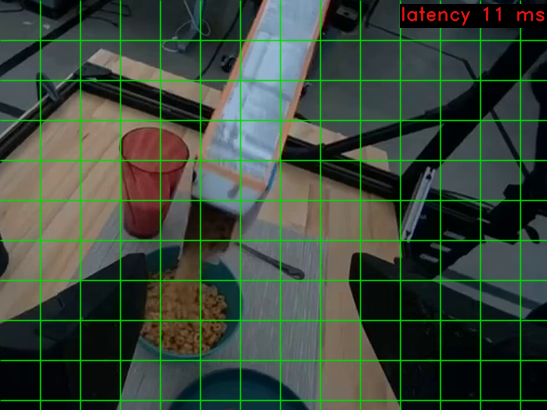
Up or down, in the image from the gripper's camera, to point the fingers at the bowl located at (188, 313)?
Down
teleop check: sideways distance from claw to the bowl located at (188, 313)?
54 mm to the left
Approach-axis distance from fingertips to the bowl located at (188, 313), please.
About 293 mm
